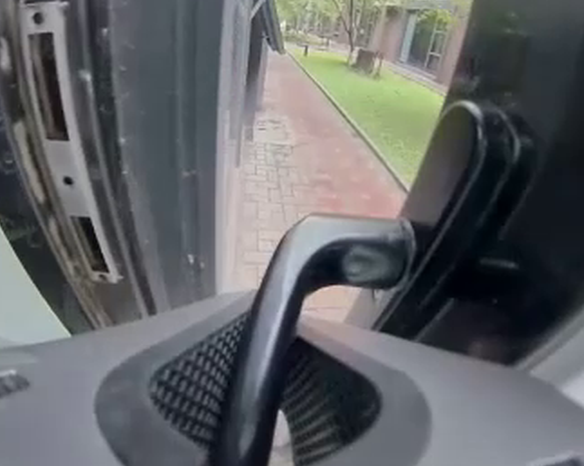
**Question:** In this image, which is closer: point x=295, y=212 or point x=378, y=150?
**Answer:** Point x=295, y=212

**Question:** Find the real distance, not the image one, between point x=244, y=284 and point x=378, y=150. Report lengths in m.
**Answer:** About 2.30 meters

**Question:** Estimate the camera's range to point x=244, y=284. Report lengths in m.
**Answer:** About 1.48 meters

**Question:** Compared with point x=302, y=170, is point x=395, y=159 closer to the camera? (yes/no)
**Answer:** No

